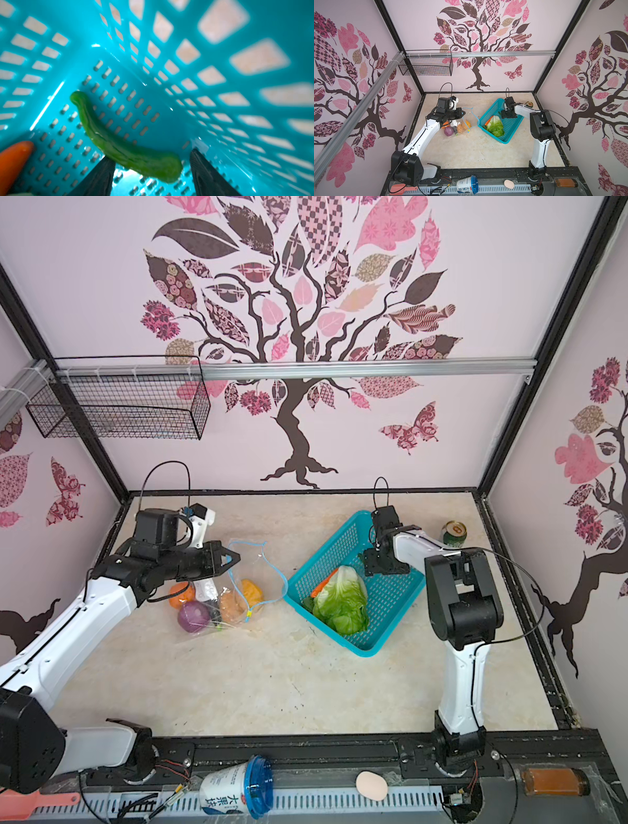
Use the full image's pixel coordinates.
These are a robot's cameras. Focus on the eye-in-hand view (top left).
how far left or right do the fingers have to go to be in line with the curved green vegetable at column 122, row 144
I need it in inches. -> 1.0 inches to the left.
